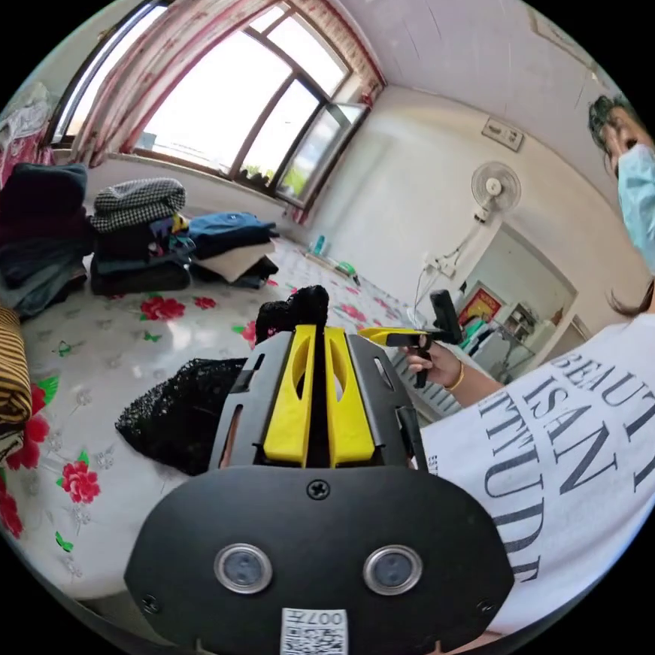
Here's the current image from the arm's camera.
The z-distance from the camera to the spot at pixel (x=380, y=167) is 2.26 m.
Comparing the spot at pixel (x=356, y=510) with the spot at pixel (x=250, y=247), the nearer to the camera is the spot at pixel (x=356, y=510).
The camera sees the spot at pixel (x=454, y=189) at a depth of 1.96 m.
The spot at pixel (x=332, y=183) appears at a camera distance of 2.58 m.
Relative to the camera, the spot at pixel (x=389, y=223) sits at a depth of 2.43 m.
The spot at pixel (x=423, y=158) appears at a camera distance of 2.00 m.
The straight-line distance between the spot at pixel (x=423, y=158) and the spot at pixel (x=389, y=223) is 1.01 m.
